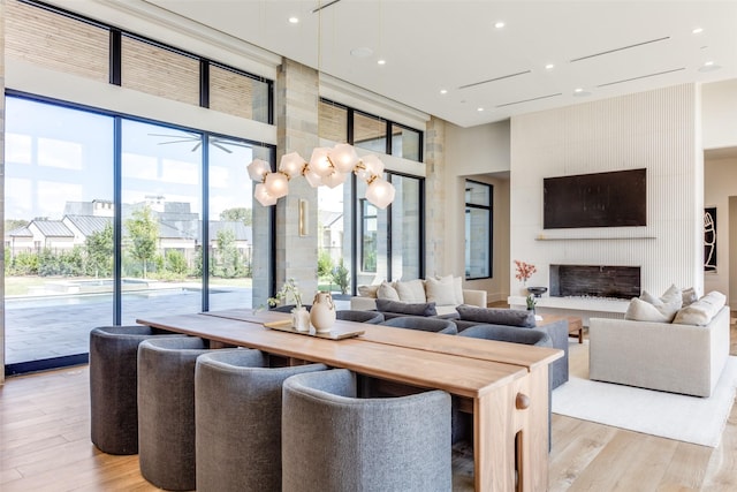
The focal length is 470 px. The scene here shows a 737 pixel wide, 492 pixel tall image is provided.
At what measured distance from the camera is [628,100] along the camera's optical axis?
762cm

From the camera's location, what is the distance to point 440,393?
6.06 ft

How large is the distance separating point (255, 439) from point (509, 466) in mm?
1120

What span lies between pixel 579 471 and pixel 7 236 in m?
5.34

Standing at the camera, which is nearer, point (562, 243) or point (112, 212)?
point (112, 212)

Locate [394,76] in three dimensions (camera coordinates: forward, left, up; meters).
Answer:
(7.04, -0.38, 2.51)

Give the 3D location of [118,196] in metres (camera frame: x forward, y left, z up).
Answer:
(5.36, 2.83, 0.56)

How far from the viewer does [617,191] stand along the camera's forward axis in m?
7.62

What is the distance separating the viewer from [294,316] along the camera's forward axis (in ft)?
10.4

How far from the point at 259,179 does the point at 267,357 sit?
75.5 inches

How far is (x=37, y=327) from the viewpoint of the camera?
4902mm

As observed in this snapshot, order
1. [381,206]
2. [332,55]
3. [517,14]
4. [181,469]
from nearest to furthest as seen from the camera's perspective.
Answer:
[181,469], [381,206], [517,14], [332,55]

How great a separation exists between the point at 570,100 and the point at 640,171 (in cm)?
161

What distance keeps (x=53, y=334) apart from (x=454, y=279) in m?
5.44

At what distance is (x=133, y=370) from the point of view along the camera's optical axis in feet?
9.55

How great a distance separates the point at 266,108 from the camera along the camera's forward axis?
22.9ft

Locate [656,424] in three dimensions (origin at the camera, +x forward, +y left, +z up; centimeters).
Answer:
(348, -212, -131)

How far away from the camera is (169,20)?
5418 millimetres

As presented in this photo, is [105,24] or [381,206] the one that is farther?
[105,24]

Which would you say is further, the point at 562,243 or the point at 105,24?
the point at 562,243

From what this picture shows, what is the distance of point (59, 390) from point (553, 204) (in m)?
7.46

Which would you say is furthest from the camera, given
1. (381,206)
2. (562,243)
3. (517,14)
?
(562,243)

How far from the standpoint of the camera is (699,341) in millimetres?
4051
